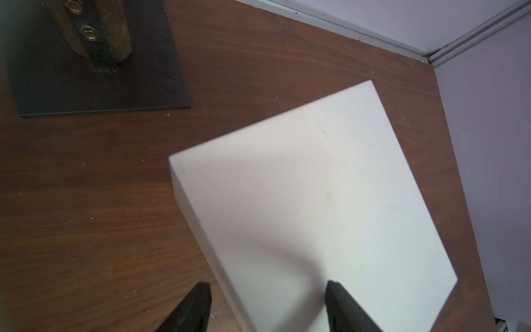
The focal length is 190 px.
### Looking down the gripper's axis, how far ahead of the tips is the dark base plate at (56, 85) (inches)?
5.1 inches

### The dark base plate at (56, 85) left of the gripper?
Yes

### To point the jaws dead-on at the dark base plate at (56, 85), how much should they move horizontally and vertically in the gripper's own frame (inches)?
7.7 inches to the left / 3.2 inches up

